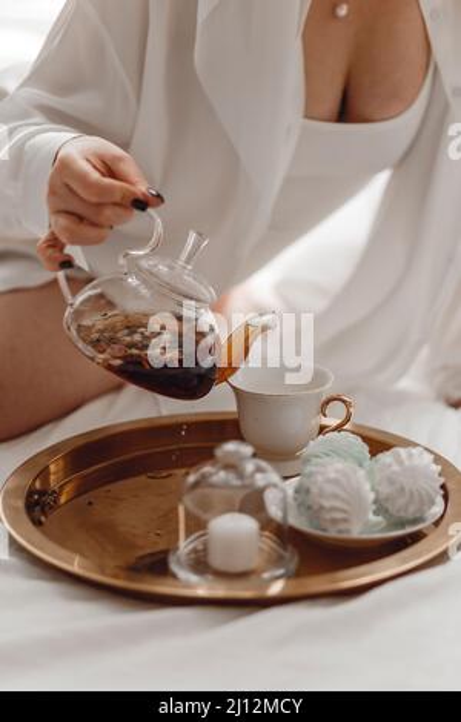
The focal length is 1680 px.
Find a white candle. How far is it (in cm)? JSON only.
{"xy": [232, 544], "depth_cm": 129.5}
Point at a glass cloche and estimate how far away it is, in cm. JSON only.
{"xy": [234, 523], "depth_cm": 129.8}
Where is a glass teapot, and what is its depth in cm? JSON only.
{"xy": [159, 323], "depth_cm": 140.7}
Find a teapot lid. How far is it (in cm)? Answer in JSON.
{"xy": [180, 272], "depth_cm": 142.3}
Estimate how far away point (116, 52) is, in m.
1.699
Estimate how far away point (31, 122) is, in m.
1.679
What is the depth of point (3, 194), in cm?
169.3
